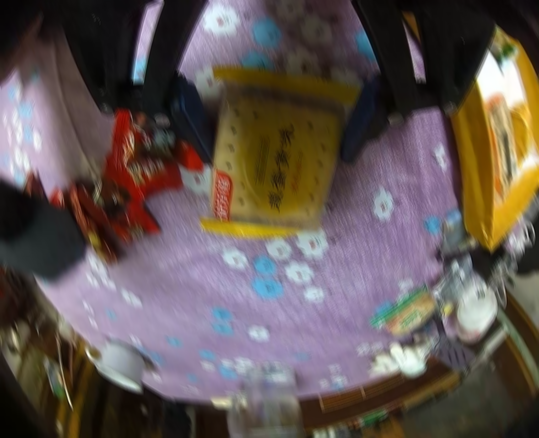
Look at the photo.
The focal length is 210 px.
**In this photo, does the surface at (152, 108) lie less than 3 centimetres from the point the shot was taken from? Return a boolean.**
false

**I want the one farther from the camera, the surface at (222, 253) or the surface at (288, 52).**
the surface at (222, 253)

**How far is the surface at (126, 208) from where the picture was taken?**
11.7 centimetres

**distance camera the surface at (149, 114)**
6.5 centimetres

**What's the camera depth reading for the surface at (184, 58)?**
8.9 centimetres

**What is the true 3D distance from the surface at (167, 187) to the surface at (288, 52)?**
11.4 centimetres

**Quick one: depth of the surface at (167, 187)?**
12.2 centimetres

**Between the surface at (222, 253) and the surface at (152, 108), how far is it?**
11.4 centimetres

